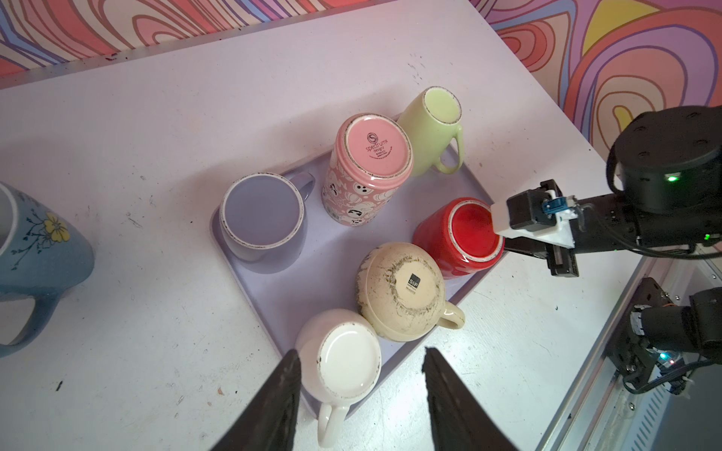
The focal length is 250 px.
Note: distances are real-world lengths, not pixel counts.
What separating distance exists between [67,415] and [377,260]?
0.30 meters

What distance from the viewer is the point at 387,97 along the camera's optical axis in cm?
44.9

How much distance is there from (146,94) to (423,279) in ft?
1.36

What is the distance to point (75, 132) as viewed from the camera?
0.972ft

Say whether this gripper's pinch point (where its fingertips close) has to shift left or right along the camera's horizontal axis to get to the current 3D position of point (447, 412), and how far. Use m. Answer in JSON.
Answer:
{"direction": "right", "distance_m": 0.023}

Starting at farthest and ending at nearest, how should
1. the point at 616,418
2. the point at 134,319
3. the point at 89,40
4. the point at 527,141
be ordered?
the point at 527,141, the point at 616,418, the point at 89,40, the point at 134,319

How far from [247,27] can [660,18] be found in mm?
748

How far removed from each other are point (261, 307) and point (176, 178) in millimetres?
182

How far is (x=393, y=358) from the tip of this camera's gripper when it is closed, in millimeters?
241

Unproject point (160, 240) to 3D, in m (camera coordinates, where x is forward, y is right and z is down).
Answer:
(0.284, -0.229, 0.020)

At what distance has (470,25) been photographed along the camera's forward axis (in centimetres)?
59.5

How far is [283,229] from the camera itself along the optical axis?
9.34 inches

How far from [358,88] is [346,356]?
396 mm

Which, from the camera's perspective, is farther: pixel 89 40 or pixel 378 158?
pixel 89 40

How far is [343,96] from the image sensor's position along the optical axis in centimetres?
42.3

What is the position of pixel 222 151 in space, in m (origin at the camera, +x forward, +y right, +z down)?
(0.337, -0.188, -0.088)

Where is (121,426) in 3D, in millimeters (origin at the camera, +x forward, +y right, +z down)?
(230, -221, 175)

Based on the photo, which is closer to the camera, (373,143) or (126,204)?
(373,143)

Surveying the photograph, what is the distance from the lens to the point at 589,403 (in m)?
0.36

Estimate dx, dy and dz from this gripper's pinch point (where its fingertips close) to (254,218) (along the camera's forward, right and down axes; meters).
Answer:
(0.140, -0.101, -0.054)

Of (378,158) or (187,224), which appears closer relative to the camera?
(378,158)

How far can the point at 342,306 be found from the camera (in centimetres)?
31.3

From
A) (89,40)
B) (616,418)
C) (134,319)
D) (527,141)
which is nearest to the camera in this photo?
(134,319)

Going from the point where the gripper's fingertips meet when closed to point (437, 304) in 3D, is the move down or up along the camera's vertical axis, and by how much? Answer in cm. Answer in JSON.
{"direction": "down", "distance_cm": 2.7}

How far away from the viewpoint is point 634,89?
1.721 feet

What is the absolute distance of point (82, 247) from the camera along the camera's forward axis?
238mm

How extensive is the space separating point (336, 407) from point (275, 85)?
1.329ft
